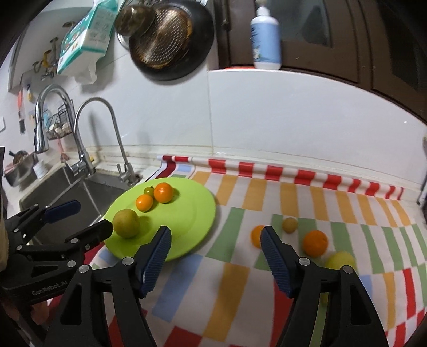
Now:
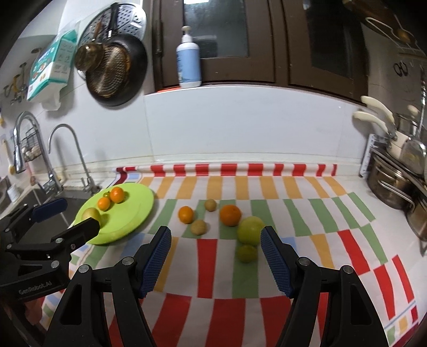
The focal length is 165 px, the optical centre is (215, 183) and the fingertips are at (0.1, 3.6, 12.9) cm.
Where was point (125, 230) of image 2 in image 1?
[177, 245]
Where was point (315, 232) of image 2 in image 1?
[386, 269]
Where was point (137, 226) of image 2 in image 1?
[195, 243]
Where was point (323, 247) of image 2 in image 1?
[391, 288]
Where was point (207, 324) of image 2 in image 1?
out of view
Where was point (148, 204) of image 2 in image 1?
[208, 213]
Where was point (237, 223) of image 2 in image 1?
[322, 254]
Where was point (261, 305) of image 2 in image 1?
out of view
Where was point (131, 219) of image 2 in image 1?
[184, 229]
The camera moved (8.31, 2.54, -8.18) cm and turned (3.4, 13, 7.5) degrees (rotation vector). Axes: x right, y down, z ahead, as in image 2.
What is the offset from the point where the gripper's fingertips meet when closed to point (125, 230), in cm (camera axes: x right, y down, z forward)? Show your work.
Match in image 1: (177, 245)
Lens distortion: large, but it has little effect on this depth
Without the rotation = (177, 245) rotated by (-3.4, -13, -7.5) degrees = (143, 269)
Shift in y = 269 - 230 = 39 px
Pixels from centre = 269 - 183 = 86 px
Depth = (focal length * move down - pixels from centre * move ahead) / shift = (165 * 2.54 - 86 * (-8.18)) / 39 = (419.1 - (-703.48)) / 39 = 1122.58 / 39 = 28.8 cm
Right of the camera ≈ -18.2 cm
Down from the camera ≈ 9.3 cm
Offset = (right, down, depth) - fingertips = (-18.2, 9.3, 28.8) - (0.1, 3.6, 12.9) = (-18.3, 5.7, 15.9) cm
Between the fingers? no
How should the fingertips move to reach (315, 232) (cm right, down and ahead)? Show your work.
Match in image 1: (386, 269)
Lens distortion: too large to triangulate
Depth ≈ 26.9 cm
Right of the camera ≈ 19.3 cm
Down from the camera ≈ 9.4 cm
Offset = (right, down, depth) - fingertips = (19.3, 9.4, 26.9) - (0.1, 3.6, 12.9) = (19.2, 5.8, 14.0) cm
Between the fingers? no
